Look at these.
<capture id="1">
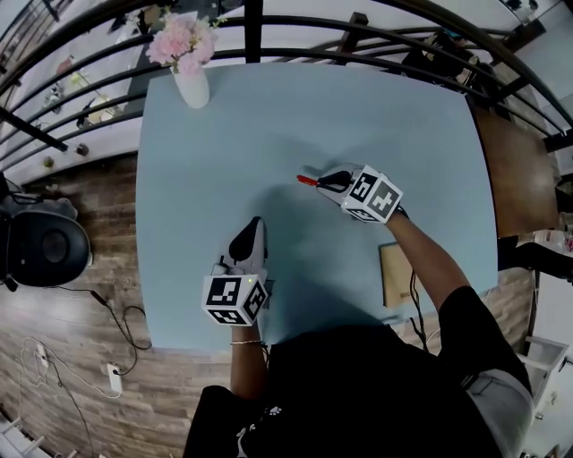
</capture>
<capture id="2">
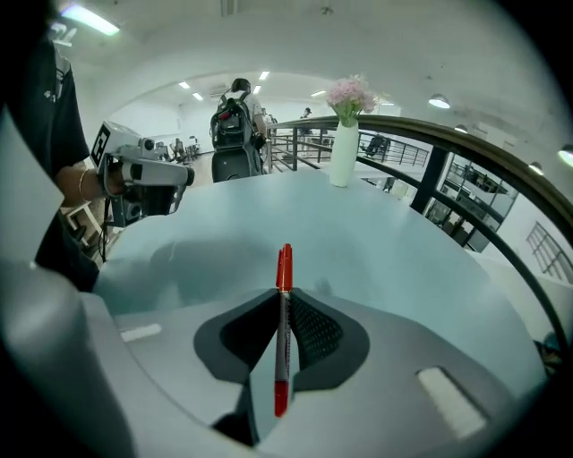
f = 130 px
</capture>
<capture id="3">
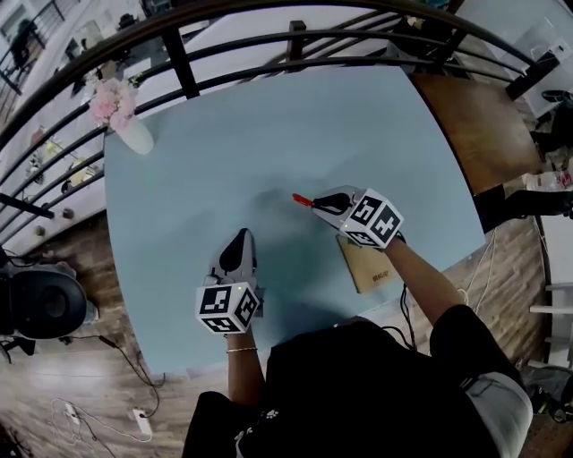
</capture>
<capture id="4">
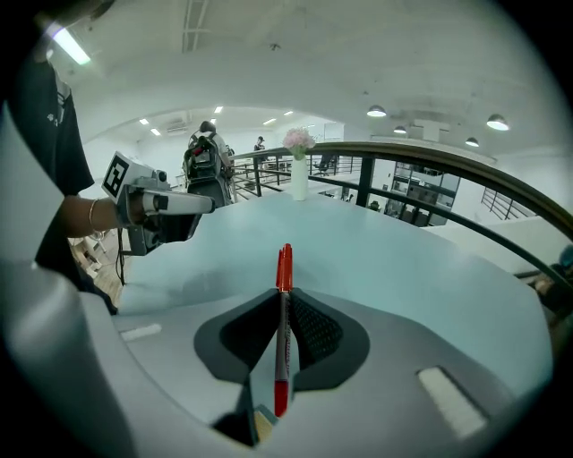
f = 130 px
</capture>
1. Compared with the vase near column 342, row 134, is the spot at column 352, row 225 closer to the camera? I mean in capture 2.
yes
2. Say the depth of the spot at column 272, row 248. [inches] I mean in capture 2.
8.5
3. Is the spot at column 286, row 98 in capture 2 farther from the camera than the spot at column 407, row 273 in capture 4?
yes
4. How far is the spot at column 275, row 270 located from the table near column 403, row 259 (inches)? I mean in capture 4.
11.4
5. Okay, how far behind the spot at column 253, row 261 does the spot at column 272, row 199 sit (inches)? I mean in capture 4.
14.4
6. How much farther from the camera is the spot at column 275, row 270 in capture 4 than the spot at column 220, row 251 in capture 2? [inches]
2.1
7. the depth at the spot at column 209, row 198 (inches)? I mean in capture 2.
14.3
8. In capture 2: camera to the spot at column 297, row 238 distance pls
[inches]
9.2
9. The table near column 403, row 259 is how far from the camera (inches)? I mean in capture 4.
9.9
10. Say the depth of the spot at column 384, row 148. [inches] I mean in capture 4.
19.5
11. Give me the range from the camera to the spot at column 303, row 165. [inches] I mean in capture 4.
21.4
